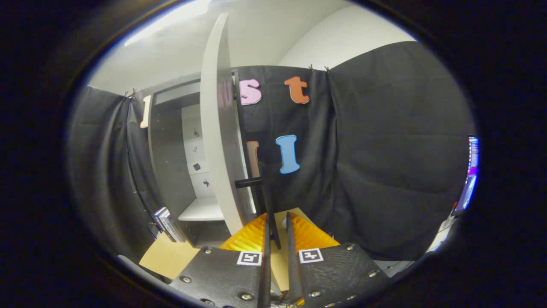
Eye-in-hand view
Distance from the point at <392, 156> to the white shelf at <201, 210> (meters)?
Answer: 1.083 meters
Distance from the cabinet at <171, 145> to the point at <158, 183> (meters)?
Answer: 0.254 meters
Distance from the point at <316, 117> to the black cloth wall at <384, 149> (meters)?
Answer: 0.581 meters
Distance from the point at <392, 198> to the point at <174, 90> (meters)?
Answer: 1.274 meters
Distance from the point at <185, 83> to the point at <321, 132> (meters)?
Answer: 0.943 meters
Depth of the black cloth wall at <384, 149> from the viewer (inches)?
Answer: 26.1 inches
